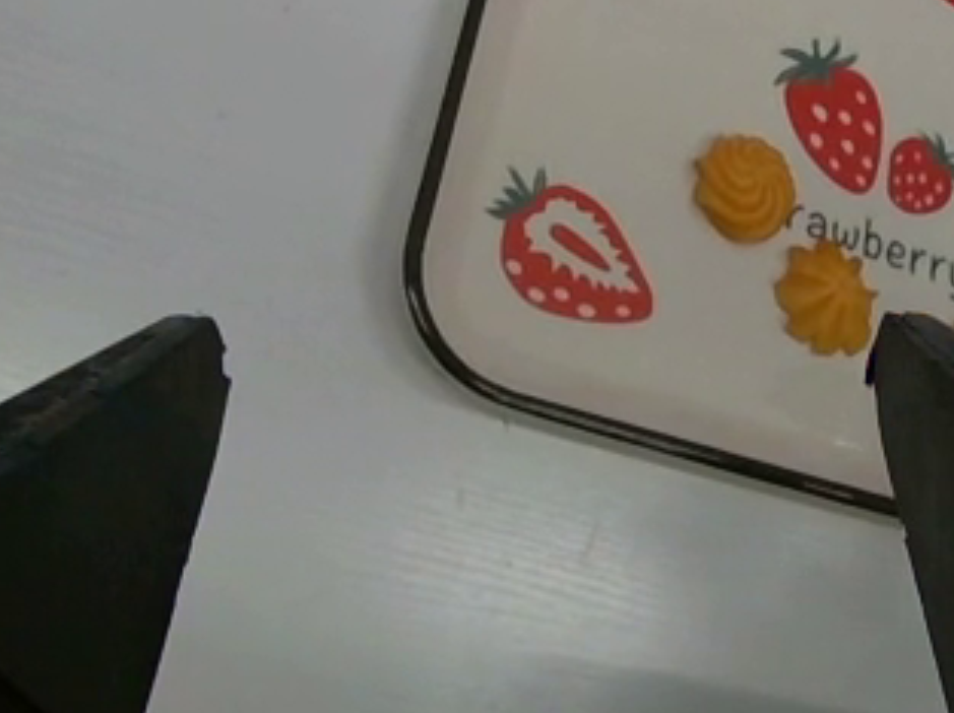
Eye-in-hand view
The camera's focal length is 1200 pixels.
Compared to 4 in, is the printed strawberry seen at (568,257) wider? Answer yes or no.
no
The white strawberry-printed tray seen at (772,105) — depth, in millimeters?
466 mm
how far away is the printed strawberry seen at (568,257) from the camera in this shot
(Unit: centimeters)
41.2 cm
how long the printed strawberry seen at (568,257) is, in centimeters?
6.4 cm
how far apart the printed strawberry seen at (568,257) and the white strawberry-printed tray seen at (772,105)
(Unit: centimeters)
11.1 cm
